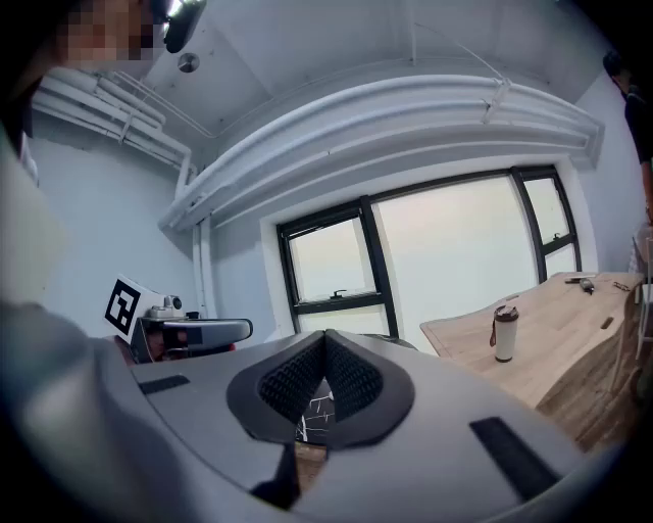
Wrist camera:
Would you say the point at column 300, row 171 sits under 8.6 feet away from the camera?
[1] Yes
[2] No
1
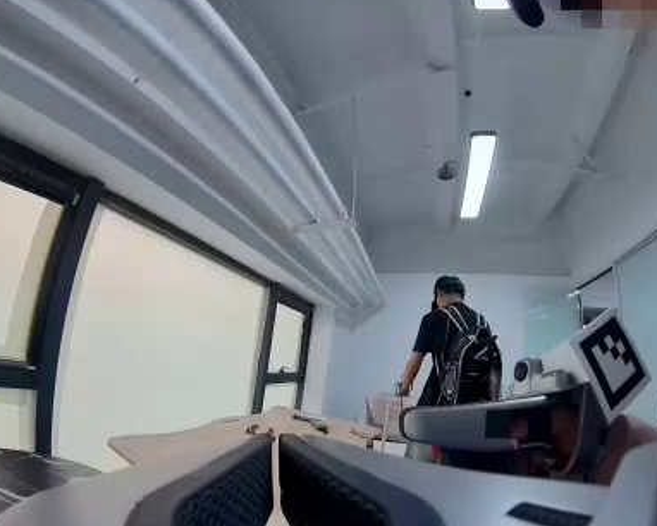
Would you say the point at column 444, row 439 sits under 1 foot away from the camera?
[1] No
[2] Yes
2
